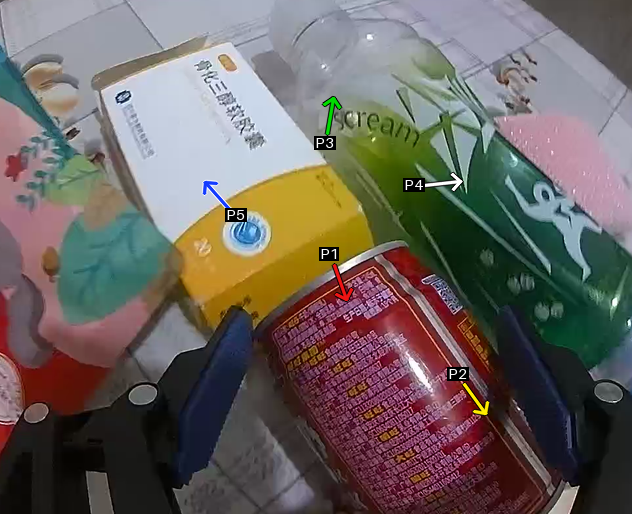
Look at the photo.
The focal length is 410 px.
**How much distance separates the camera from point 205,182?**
5.7in

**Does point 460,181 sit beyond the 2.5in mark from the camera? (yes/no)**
yes

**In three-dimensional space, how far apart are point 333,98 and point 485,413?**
4.9in

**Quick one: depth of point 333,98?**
5.9in

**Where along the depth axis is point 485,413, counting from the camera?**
3.6in

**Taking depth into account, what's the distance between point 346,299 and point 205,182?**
2.9in

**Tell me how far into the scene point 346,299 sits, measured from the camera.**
4.1in

